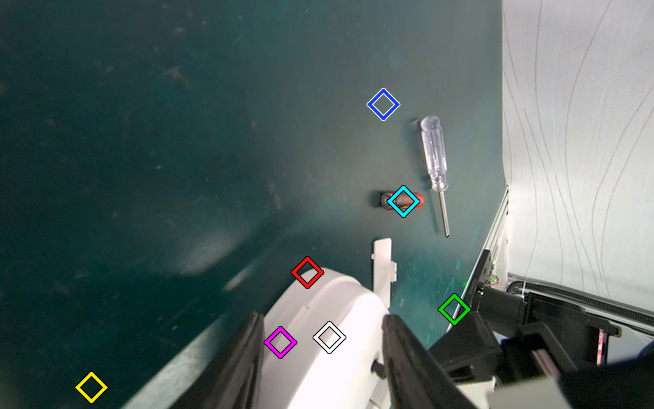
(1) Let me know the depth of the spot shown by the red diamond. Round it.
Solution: ~13 cm
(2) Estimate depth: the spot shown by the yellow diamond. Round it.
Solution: ~7 cm
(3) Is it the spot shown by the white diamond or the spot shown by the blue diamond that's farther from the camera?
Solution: The spot shown by the blue diamond
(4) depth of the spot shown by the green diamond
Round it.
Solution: ~34 cm
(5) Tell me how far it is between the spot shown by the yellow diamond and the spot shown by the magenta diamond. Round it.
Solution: ~6 cm
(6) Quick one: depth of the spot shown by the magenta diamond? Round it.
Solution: ~10 cm
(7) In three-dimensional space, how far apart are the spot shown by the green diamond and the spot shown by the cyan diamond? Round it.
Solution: ~26 cm
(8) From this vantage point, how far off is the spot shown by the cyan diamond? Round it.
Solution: ~18 cm
